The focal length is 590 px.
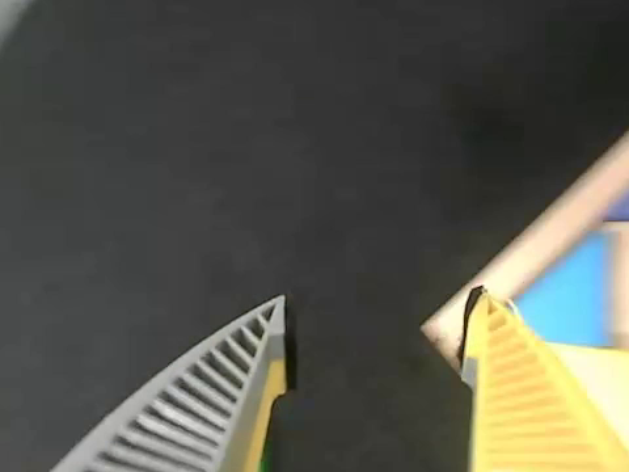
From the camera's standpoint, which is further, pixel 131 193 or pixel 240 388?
pixel 131 193

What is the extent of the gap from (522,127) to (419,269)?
58 millimetres

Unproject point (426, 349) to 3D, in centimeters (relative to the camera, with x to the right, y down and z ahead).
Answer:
(3.8, 3.9, 20.3)

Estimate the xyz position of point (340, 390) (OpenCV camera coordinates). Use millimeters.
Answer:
(9, 56, 218)

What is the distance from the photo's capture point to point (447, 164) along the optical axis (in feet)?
0.67

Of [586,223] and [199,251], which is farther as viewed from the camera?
[199,251]

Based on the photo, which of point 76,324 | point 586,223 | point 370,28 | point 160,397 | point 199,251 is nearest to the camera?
point 160,397

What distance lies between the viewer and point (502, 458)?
8.5 centimetres

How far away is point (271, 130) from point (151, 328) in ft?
0.34

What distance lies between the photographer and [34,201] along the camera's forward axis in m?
0.30

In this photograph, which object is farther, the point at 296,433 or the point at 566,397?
the point at 296,433

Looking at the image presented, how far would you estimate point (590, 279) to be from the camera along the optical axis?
0.580 feet

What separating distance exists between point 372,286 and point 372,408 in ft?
0.14

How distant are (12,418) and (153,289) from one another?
0.366 ft

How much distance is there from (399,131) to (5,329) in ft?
0.75

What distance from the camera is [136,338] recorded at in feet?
0.88

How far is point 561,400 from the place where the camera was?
0.10m

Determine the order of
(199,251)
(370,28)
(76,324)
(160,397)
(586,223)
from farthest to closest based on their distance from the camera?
(76,324) → (199,251) → (370,28) → (586,223) → (160,397)

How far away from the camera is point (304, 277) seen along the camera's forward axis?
0.23 metres

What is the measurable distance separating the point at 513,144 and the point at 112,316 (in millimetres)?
190

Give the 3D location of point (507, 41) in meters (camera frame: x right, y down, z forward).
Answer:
(0.064, -0.065, 0.197)

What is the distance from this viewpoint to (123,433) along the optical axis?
89mm

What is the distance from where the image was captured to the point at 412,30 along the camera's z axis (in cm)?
21.3
